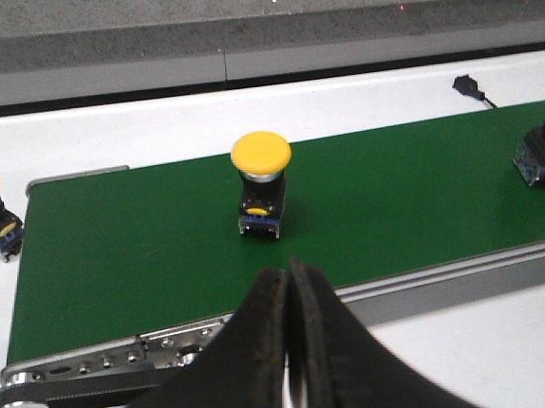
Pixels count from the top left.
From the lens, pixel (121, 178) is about 380 millimetres away.
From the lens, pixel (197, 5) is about 509 millimetres away.
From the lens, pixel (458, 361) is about 348 millimetres away.
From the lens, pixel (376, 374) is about 70 millimetres away.
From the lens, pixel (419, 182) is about 375 millimetres away.
